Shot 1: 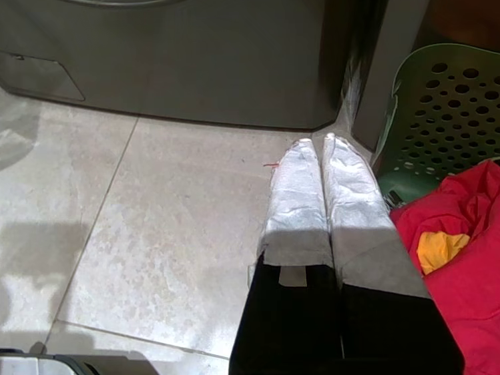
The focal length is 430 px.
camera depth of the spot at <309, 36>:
60.3 cm.
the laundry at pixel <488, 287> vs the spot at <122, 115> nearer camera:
The laundry at pixel <488, 287>.
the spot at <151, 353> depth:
70.1 cm.
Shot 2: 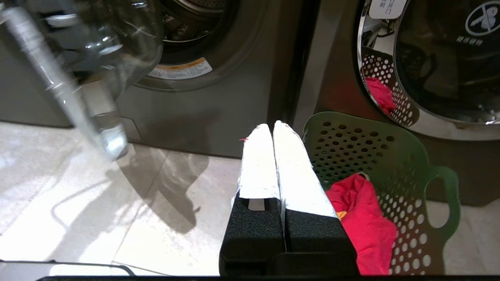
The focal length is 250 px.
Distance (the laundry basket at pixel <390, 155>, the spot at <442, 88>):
20.7 cm.
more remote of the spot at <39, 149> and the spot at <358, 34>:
The spot at <39, 149>.
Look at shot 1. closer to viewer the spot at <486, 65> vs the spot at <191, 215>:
The spot at <486, 65>.
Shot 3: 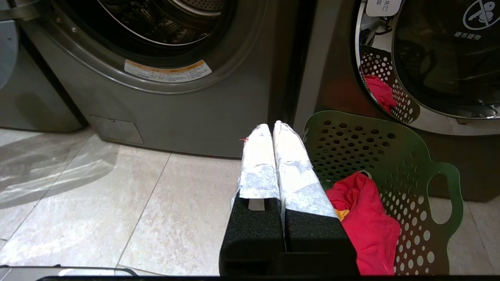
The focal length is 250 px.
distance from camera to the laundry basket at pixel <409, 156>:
62.5 cm.
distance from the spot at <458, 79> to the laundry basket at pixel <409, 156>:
20.0 cm.
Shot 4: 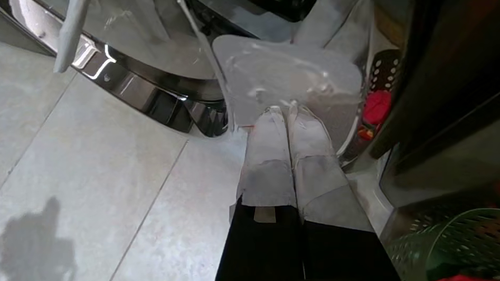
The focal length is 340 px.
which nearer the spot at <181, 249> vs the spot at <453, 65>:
The spot at <453, 65>.
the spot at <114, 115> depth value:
83.4 cm.
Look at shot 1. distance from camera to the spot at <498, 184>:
58.6 cm.
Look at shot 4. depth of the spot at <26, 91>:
87.6 cm.
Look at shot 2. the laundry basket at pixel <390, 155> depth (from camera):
66.9 cm.
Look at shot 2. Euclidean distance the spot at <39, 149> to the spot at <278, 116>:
89.8 cm.
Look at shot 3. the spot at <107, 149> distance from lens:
96.7 cm.
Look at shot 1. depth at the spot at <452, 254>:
57.5 cm.
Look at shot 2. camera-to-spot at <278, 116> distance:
76.2 cm.
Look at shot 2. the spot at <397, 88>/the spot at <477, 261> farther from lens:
The spot at <477, 261>.
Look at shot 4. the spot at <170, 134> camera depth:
81.8 cm.
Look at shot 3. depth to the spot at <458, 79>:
52.4 cm.
